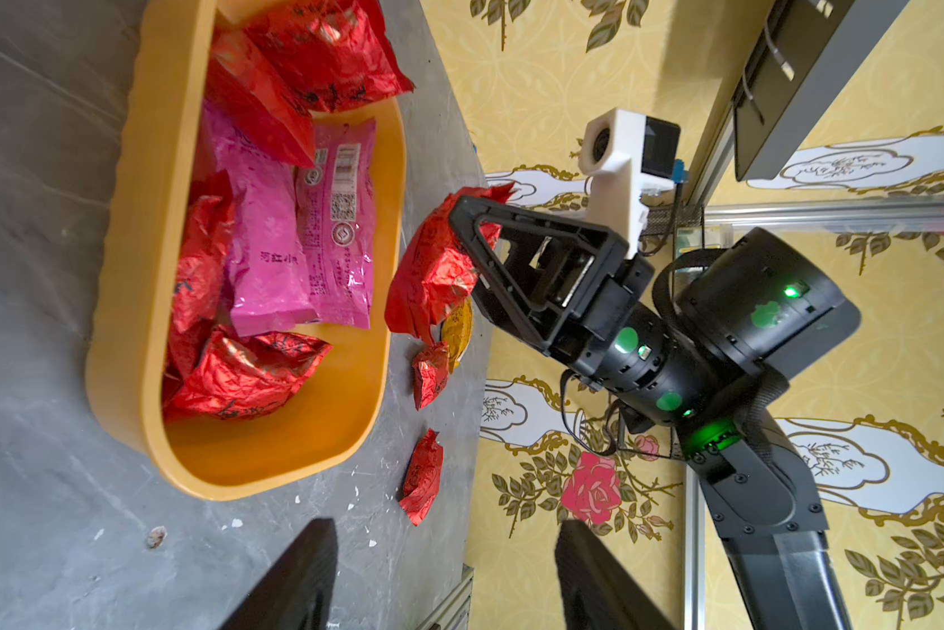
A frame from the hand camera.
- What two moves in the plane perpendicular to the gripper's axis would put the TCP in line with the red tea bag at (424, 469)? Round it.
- left by 2 cm and down by 27 cm
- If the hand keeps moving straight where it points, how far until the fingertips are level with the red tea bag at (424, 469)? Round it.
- 28 cm
